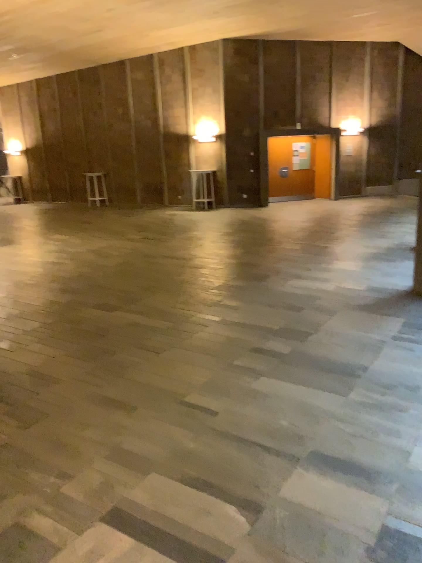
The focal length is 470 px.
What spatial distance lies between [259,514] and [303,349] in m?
1.82

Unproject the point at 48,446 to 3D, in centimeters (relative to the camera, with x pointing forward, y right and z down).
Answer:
(256, -89, 94)

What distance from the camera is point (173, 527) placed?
76.9 inches

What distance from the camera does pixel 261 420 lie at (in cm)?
274

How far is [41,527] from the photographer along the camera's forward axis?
1990mm

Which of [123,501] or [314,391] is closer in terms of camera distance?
[123,501]

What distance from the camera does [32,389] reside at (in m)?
3.23

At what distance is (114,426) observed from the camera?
2.73 m

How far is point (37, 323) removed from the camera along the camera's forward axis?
4527 millimetres

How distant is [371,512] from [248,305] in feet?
9.52

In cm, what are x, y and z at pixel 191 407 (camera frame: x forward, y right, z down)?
(292, -12, 82)

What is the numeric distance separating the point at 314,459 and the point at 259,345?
1.51 m

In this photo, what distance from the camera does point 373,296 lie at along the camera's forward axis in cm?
491

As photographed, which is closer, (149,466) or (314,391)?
(149,466)

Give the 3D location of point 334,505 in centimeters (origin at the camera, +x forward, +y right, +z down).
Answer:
(204, 54, 100)

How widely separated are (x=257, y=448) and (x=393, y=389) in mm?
1102

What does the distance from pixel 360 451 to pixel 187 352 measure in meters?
1.68

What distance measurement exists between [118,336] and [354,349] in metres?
1.99

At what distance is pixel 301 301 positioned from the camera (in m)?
4.85

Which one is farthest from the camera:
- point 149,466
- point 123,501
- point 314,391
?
point 314,391

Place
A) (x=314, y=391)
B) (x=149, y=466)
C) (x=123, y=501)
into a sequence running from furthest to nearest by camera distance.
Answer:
(x=314, y=391)
(x=149, y=466)
(x=123, y=501)

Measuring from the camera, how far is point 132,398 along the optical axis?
305 cm
